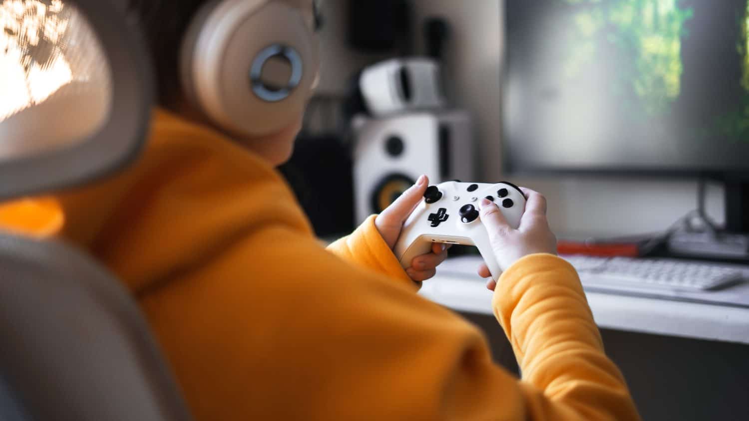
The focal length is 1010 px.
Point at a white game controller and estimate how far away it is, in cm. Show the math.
Pixel: (457, 220)
Edges: (395, 244), (524, 196)
Apparent size = √((524 - 395)² + (244 - 196)²) = 138 px
Real size ≈ 13.8 cm
Depth = focal length · real size / apparent size = 1010 · 13.8 / 138 = 101.0 cm
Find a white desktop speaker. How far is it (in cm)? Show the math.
Pixel: (407, 155)
Edges: (353, 179), (470, 128)
Apparent size = √((470 - 353)² + (179 - 128)²) = 128 px
Real size ≈ 23.1 cm
Depth = focal length · real size / apparent size = 1010 · 23.1 / 128 = 182.3 cm
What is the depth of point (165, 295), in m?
0.69
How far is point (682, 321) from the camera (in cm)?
114.6
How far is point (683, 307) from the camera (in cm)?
116.2
